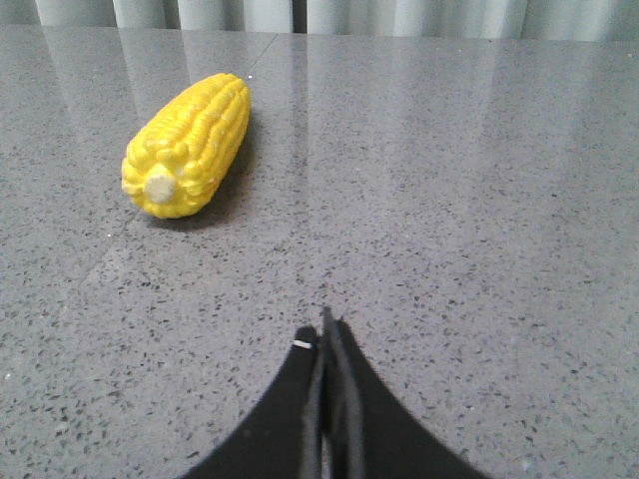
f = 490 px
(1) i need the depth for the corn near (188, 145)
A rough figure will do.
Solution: It's about 24 cm away.
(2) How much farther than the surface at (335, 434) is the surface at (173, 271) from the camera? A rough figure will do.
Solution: It's 15 cm deeper.
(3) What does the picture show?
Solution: A yellow ear of corn, possibly a toy, lies on a speckled gray surface with a dark pointed gripper part at the bottom edge.
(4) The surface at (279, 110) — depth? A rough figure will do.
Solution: That's 41 cm.
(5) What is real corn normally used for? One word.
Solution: Eating
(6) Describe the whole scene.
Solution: A speckled gray surface fills most of the view, with a yellow corn-shaped object lying toward the upper left. A dark, pointed part, likely the gripper, pokes in from the bottom center. A light strip runs along the top, and the rest of the surface is empty.
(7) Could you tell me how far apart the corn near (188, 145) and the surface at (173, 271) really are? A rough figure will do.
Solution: Straight line: 6 cm.
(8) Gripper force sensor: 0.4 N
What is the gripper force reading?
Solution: 0.4 N
